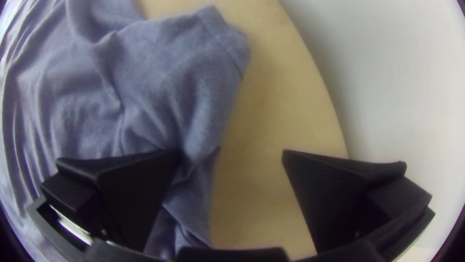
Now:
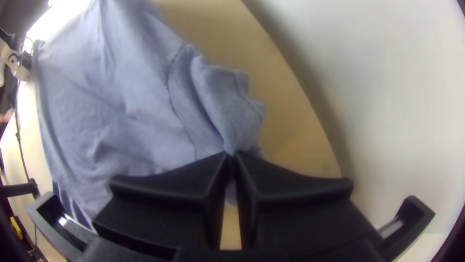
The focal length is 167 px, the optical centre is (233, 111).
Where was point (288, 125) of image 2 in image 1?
hidden
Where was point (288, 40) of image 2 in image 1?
[293, 12]
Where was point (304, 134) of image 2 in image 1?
hidden
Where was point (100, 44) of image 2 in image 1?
out of view
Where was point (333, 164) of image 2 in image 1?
hidden
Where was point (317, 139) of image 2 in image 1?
hidden
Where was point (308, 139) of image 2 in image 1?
hidden
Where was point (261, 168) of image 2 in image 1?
on the gripper
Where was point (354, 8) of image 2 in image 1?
out of view
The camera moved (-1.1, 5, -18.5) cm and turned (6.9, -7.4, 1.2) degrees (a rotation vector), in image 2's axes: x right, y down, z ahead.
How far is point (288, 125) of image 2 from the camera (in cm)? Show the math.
In image 1: hidden, so can't triangulate
Depth by eye: about 32.3 cm
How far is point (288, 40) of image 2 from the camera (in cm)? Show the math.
In image 1: (293, 12)
Lens distortion: too large to triangulate
Depth by eye: about 50.5 cm
